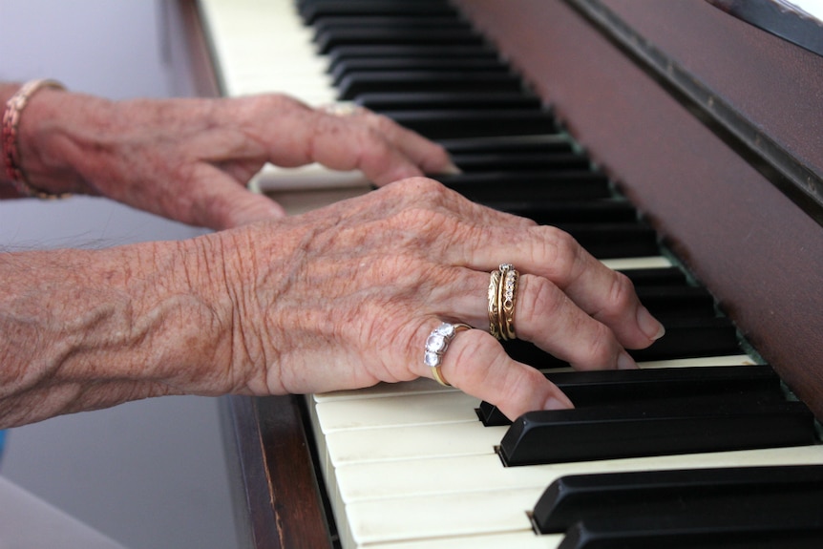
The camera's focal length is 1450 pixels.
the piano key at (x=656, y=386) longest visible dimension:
88 mm.
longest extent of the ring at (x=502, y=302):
22 mm.
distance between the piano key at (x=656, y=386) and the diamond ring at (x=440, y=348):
66 mm.
